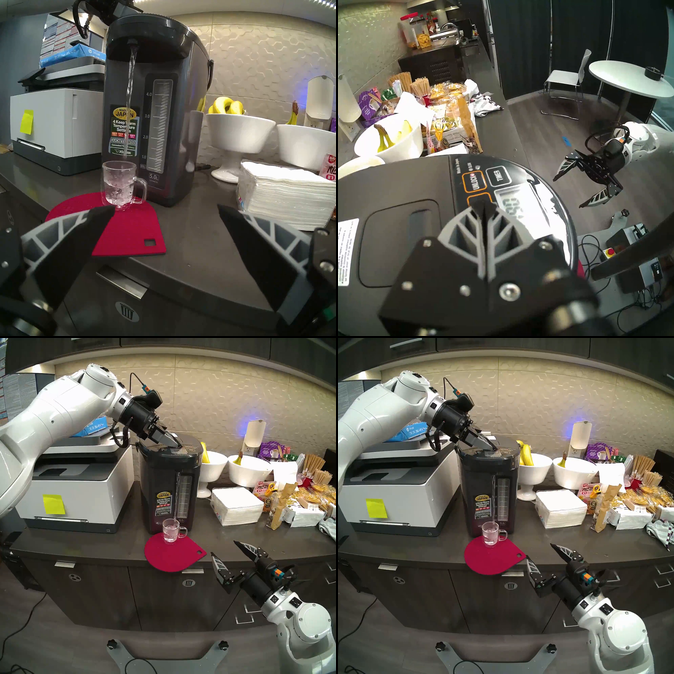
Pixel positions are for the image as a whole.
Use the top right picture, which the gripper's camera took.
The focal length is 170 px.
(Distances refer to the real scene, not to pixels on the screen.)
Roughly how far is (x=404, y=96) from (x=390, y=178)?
2.090 ft

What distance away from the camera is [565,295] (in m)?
0.052

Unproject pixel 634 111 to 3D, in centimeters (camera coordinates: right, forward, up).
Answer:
(195.3, 231.4, 84.2)

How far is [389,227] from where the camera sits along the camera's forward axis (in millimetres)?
107

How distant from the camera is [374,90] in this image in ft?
1.948

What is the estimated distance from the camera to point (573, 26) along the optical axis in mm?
2229

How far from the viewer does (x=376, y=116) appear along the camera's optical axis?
59.1 centimetres

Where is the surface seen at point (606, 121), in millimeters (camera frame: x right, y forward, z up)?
(1462, 2333, 664)

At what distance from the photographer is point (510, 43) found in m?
2.352

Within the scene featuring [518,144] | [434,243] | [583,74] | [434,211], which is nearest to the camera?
[434,243]

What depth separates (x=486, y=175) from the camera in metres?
0.143

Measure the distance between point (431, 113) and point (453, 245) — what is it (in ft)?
2.450

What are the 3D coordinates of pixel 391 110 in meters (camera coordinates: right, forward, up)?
(-0.480, 0.608, 0.244)

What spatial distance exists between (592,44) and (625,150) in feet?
9.589

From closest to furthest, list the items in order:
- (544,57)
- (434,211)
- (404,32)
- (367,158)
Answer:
(434,211) < (367,158) < (404,32) < (544,57)

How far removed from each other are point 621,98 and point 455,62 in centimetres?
274.5

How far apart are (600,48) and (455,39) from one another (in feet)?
8.309

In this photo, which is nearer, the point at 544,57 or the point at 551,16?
the point at 551,16

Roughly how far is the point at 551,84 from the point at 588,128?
1321mm

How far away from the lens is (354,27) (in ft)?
1.448

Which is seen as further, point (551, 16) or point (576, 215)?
point (551, 16)

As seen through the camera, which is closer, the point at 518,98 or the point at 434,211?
the point at 434,211

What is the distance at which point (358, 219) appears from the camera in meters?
0.108
